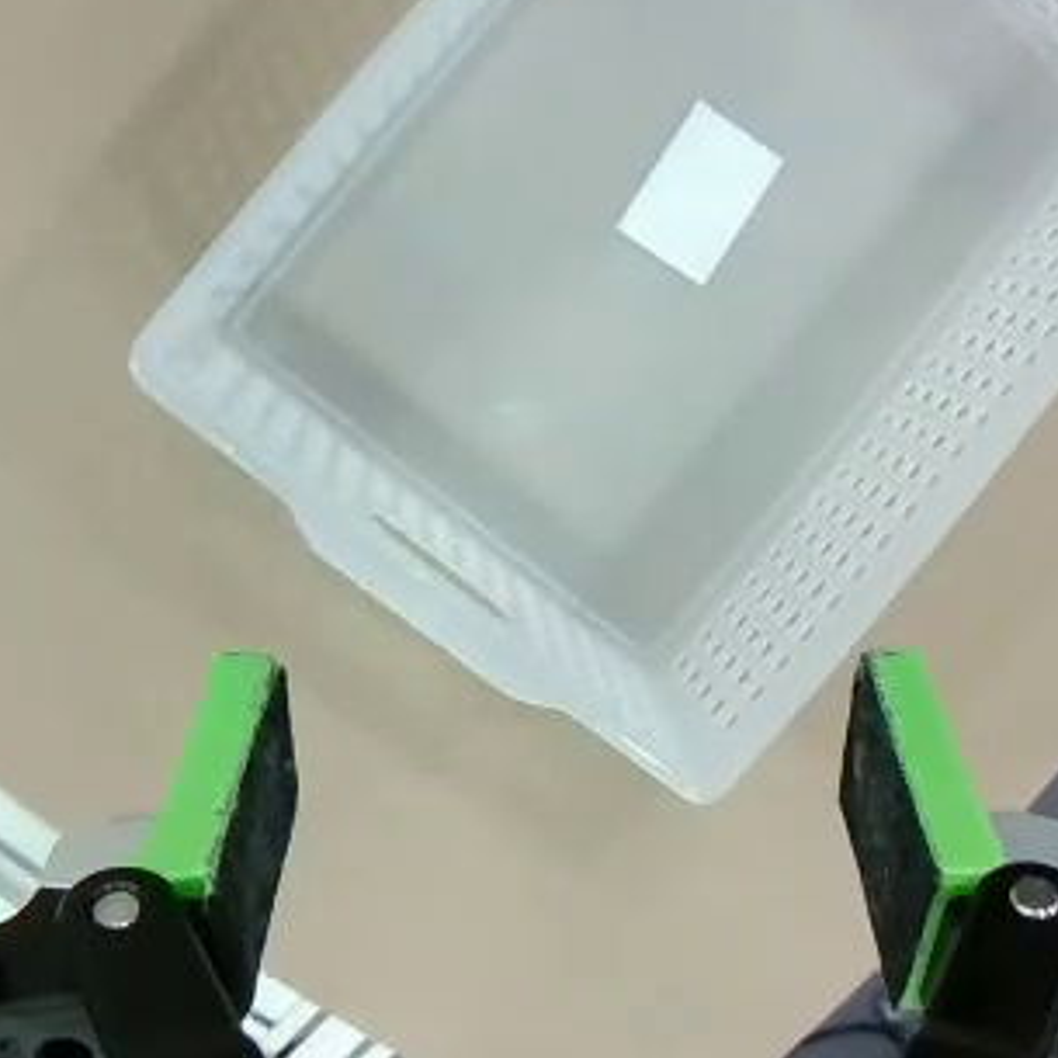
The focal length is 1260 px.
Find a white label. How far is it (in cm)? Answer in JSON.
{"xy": [698, 192], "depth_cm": 41.5}
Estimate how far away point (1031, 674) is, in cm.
45.9
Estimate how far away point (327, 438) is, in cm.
39.4
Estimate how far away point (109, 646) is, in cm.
40.4
